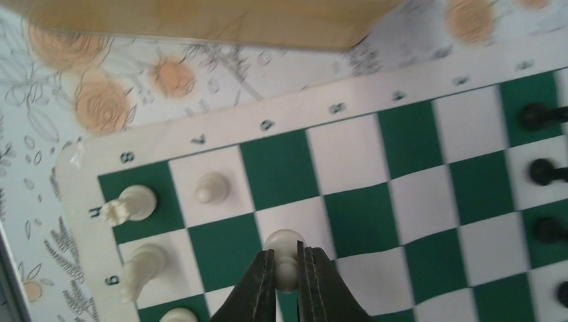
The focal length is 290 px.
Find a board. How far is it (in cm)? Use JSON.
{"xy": [375, 162], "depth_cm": 15.5}
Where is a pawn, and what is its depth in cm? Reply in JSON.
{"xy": [539, 117], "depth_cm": 15.9}
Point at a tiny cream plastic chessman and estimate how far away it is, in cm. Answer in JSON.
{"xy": [132, 207], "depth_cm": 13.7}
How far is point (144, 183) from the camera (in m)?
0.15
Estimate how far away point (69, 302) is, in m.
0.15
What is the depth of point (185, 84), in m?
0.15
